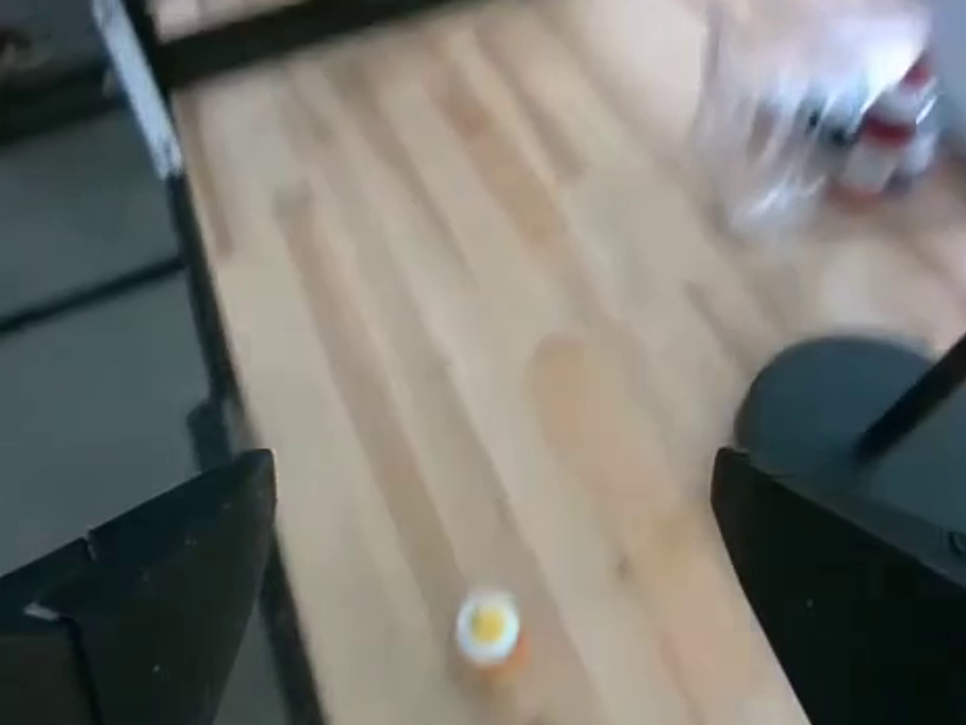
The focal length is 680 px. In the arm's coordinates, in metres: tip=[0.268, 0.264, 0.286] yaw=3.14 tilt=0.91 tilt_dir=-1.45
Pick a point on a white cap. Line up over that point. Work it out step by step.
White cap: pixel (489, 615)
Going straight down, the gripper lands at: (553, 687)
Error right in the picture ≈ -0.024 m
Error up in the picture ≈ 0.018 m
Picture right, in the arm's axes = (cos(yaw), sin(yaw)) = (cos(3.14), sin(3.14)) = (-1.000, 0.002)
Picture up, in the arm's axes = (-sin(yaw), cos(yaw)) = (-0.002, -1.000)
Move = error right × picture right + error up × picture up = -0.024 × (-1.000, 0.002) + 0.018 × (-0.002, -1.000) = (0.024, -0.018) m
Goal = tip + move = (0.268, 0.264) + (0.024, -0.018) = (0.292, 0.246) m
Length of the move = √(0.024² + (-0.018)²) = 0.030 m
Lined up to begin with (within 0.02 m)? 0.030 ≥ 0.02, so no
